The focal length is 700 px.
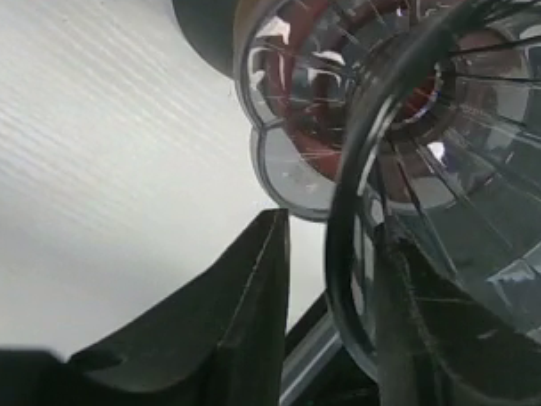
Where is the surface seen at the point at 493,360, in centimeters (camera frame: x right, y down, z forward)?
(2.4, 1.7, 7.4)

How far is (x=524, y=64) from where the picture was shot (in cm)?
17.2

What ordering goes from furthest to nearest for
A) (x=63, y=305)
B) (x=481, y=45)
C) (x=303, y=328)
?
(x=303, y=328), (x=63, y=305), (x=481, y=45)

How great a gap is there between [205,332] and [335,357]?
0.36m

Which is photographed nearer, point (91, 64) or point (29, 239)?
point (91, 64)

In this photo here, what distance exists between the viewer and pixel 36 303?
0.36 meters

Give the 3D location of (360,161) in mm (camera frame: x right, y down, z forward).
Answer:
(15, -7, 118)

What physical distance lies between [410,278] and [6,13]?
0.786ft

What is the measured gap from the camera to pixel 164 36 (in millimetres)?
310

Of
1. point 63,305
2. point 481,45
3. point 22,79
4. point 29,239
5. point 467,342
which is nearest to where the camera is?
point 467,342

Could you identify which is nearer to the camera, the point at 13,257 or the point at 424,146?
the point at 424,146

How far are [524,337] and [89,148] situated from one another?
27.2 cm

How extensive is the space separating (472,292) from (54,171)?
21.6cm

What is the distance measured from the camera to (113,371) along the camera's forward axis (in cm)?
7.2

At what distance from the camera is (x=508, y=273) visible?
0.18 m

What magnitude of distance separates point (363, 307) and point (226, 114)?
21.4 cm

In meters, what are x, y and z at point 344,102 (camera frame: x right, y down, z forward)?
(0.019, -0.026, 0.178)

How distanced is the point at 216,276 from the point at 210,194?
25.1cm

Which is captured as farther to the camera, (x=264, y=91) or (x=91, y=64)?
(x=91, y=64)

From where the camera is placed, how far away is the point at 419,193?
18.9 cm

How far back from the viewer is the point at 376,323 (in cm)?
13.6

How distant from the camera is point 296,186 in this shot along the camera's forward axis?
189 mm

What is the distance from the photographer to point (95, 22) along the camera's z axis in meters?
0.30
